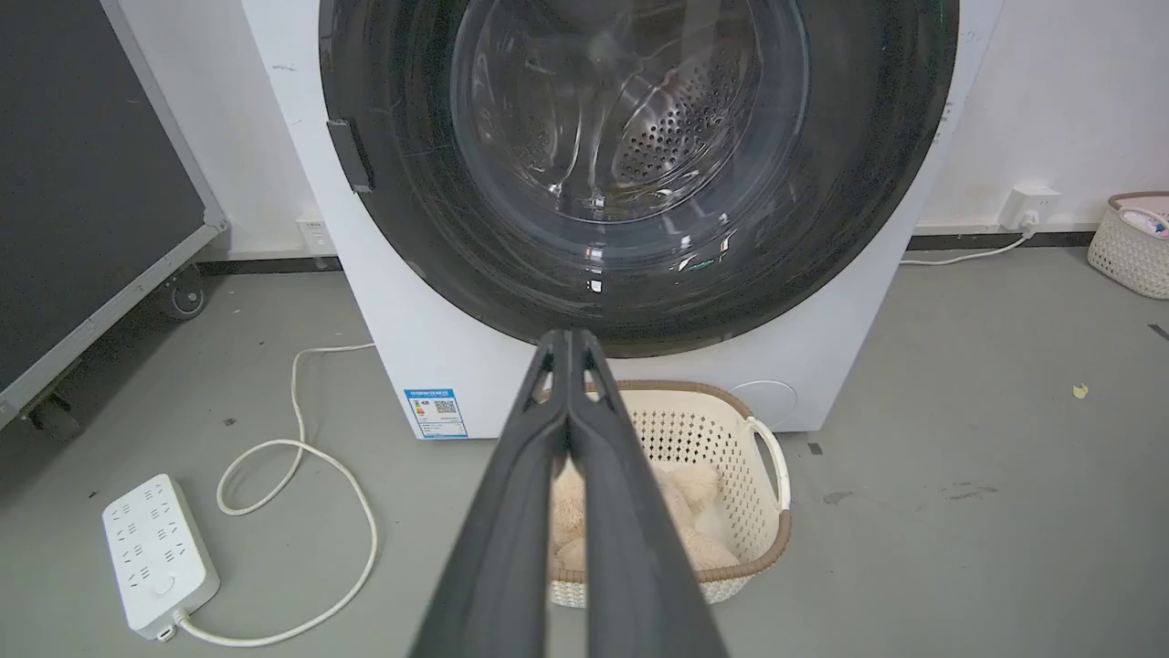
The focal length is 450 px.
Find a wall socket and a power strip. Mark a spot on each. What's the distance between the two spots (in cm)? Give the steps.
Wall socket: pixel (1033, 197), depth: about 92.8 cm
Power strip: pixel (168, 578), depth: about 52.6 cm
Offset across the image: about 162.1 cm
Depth offset = 92.8 - 52.6 = 40.2 cm
Straight-line distance = sqrt(offset across the image^2 + depth offset^2) = sqrt(162.1^2 + 40.2^2) = 167.0 cm
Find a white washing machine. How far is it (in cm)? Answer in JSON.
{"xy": [635, 170], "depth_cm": 45.1}
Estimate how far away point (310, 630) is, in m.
0.503
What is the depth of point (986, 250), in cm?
102.4
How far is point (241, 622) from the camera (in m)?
0.512
